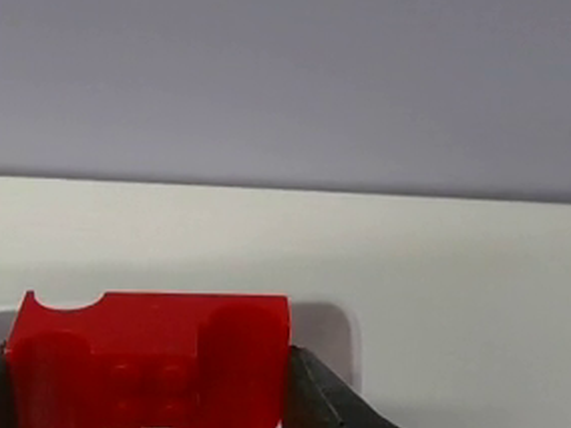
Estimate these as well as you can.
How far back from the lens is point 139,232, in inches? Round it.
14 inches.
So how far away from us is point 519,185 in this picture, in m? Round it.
0.36 meters.
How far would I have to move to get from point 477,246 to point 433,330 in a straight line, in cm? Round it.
4 centimeters.
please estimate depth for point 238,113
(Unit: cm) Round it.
31 centimeters.
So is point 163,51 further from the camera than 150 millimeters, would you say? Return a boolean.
True
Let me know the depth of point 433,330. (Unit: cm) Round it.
34 centimeters.
